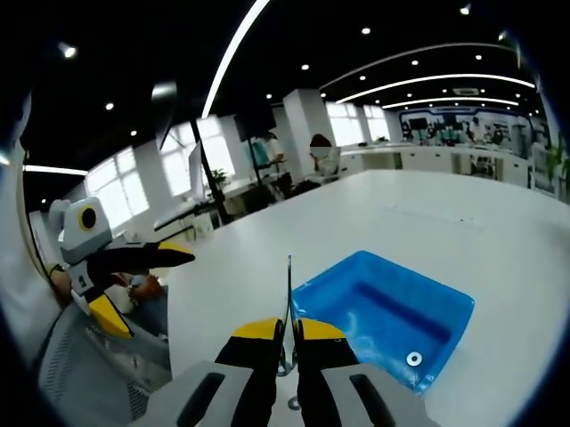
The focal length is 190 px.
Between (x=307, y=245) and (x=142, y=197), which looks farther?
(x=142, y=197)

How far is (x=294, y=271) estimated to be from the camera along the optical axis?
1.063ft

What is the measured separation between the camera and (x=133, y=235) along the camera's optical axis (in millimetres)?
3257

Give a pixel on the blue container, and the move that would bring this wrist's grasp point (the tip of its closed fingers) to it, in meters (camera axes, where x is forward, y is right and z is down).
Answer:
(383, 315), offset (0.058, 0.109, 0.040)

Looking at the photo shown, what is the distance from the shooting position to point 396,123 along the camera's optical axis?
514.3 centimetres

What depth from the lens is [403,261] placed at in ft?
0.849

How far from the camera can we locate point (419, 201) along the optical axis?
449 mm

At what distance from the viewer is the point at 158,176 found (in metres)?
3.329

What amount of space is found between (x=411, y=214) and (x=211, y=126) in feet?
14.877

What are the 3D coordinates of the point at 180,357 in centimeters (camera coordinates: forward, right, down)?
(18.1, -14.6, 17.6)

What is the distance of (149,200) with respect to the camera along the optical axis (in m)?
3.329

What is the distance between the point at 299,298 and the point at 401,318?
123mm

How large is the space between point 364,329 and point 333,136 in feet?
14.749

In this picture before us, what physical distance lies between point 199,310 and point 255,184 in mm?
1887

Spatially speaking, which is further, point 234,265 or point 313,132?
point 313,132

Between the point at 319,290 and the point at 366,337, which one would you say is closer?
the point at 366,337

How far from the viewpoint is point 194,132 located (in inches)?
28.66

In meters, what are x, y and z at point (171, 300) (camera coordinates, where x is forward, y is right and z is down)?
(0.313, -0.238, 0.147)
